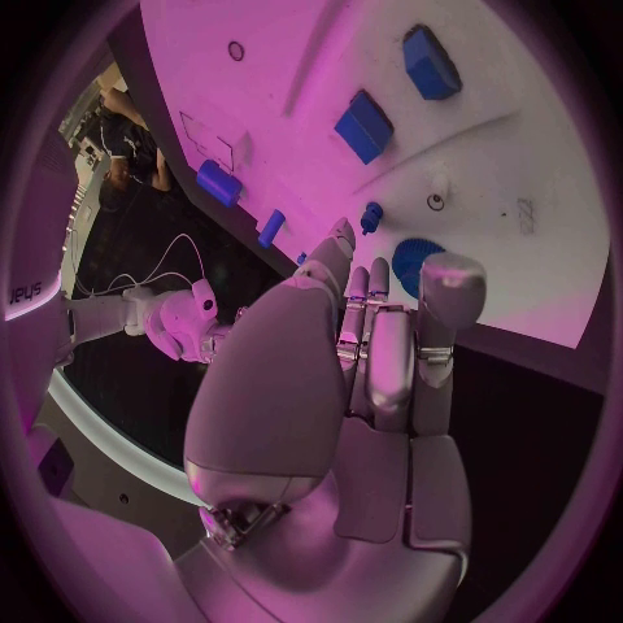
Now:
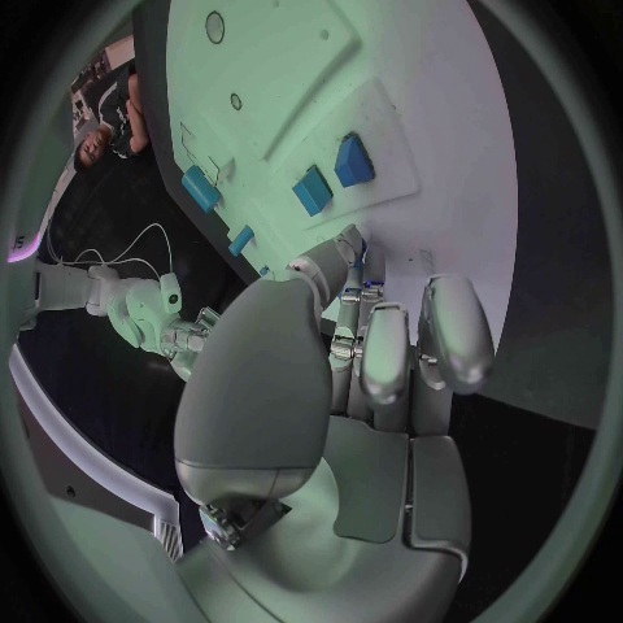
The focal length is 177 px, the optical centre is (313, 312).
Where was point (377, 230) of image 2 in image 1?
[457, 176]
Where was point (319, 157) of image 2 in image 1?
[369, 76]
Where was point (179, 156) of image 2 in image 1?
[189, 154]
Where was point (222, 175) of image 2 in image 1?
[238, 156]
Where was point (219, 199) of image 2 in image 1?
[241, 189]
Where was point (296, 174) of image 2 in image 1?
[333, 114]
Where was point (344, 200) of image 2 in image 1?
[412, 134]
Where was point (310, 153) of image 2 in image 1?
[352, 75]
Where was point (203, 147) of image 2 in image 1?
[207, 127]
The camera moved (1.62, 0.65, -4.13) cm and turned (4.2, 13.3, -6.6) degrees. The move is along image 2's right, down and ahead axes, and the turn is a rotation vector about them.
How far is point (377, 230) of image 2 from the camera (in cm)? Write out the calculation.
Same point in image 1: (457, 176)
Lens distortion: too large to triangulate
Estimated depth ≈ 12.5 cm
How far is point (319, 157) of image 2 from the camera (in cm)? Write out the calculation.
Same point in image 1: (369, 76)
Lens distortion: too large to triangulate
Estimated depth ≈ 10.4 cm
